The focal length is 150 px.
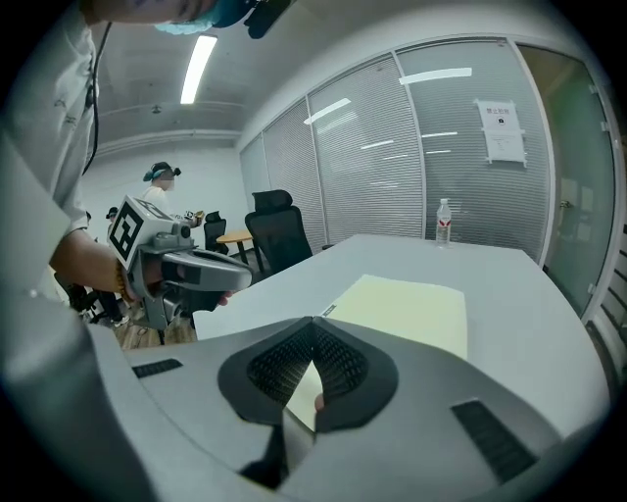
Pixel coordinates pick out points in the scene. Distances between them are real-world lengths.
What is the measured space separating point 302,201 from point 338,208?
0.58 metres

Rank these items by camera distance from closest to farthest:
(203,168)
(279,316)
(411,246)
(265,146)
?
(279,316), (411,246), (265,146), (203,168)

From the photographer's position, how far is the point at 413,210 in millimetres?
1097

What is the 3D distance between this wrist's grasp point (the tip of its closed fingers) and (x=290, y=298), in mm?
332

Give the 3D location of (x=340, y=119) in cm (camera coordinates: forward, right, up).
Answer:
(122.2, 25.4, 133.0)

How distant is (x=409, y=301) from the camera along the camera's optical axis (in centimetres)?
25.8

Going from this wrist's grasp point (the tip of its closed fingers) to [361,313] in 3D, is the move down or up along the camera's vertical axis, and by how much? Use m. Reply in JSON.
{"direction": "down", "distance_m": 0.067}

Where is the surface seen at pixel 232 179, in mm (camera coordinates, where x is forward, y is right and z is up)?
(2862, -1836, 1528)

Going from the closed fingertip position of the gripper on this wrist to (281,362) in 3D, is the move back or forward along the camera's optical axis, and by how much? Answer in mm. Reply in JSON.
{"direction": "back", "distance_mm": 36}

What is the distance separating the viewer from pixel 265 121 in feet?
6.29

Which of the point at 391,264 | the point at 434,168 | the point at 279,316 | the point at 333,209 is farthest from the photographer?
the point at 333,209

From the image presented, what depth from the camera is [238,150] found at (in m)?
2.73

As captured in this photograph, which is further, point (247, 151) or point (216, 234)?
point (247, 151)

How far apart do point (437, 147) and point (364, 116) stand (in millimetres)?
706

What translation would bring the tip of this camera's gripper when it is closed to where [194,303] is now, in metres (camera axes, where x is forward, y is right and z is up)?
(0.059, -0.161, -0.023)

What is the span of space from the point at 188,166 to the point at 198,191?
0.60 m

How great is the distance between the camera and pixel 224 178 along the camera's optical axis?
275.4 centimetres

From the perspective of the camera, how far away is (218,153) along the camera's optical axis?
2.58 metres

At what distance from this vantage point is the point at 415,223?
1.12 m

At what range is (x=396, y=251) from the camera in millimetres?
638

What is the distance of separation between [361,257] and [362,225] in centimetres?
93.9

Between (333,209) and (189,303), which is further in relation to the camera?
(333,209)

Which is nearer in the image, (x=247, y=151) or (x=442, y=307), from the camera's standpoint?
(x=442, y=307)

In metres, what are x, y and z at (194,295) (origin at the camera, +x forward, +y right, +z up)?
(0.163, -0.164, -0.063)

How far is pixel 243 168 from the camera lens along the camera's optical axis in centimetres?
281.0

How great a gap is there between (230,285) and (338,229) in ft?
5.34

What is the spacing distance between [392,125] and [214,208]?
10.814 ft
